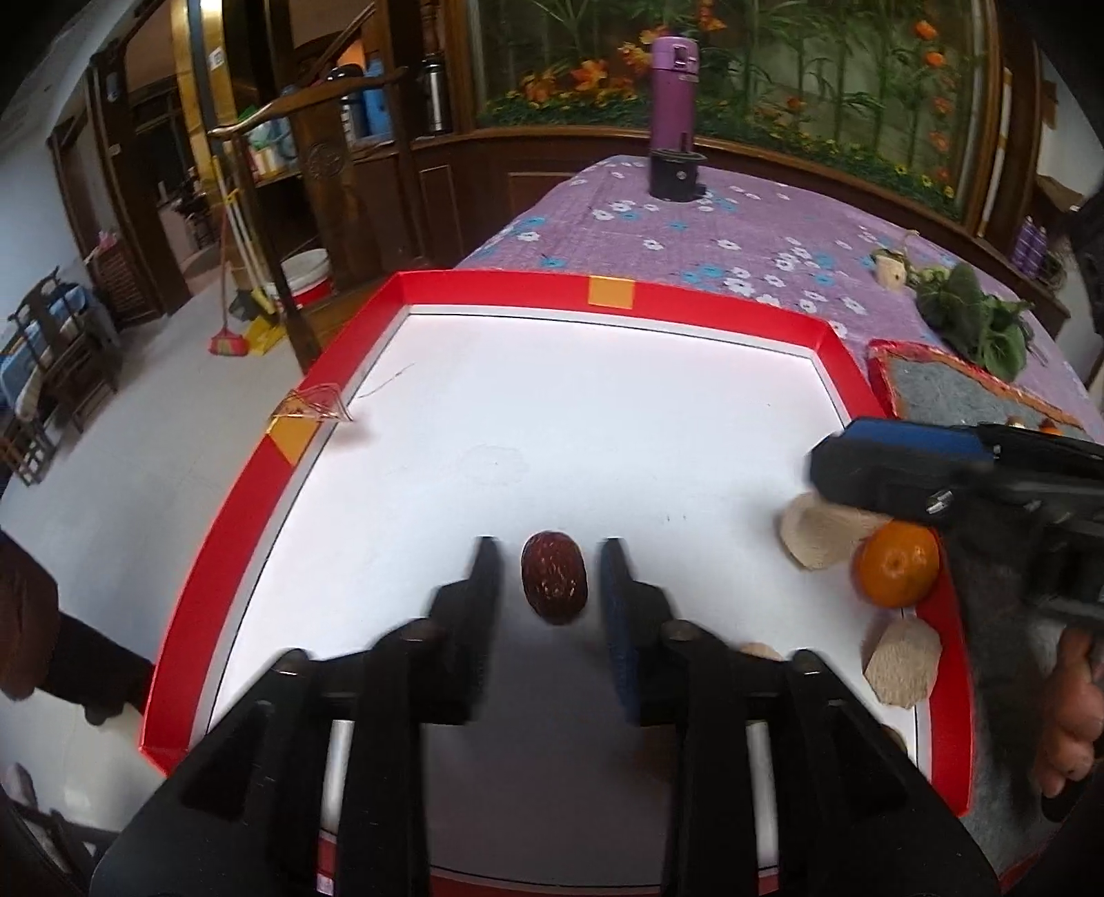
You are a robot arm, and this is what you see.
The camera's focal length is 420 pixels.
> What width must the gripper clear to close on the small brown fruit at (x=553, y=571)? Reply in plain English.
About 19 millimeters.
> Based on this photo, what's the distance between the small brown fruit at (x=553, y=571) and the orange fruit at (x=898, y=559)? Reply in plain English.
I get 125 millimeters.
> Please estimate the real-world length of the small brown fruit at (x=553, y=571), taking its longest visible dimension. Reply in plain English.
It measures roughly 28 millimeters.
